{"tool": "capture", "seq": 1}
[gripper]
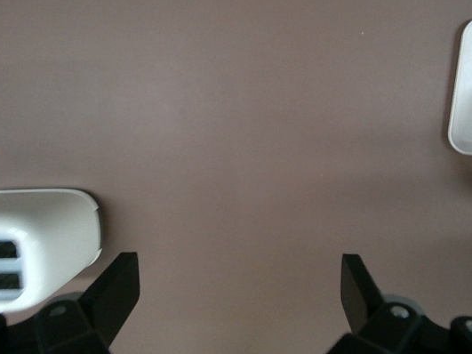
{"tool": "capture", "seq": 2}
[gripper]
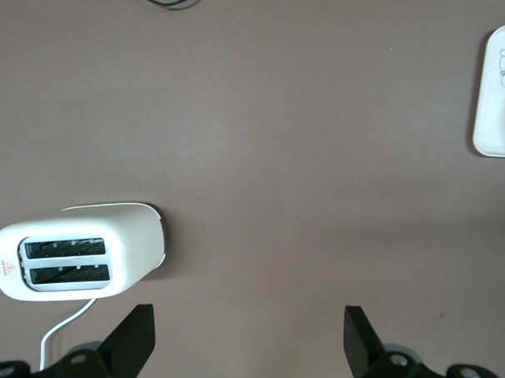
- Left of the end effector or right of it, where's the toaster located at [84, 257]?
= left
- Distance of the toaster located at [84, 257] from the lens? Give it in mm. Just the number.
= 501
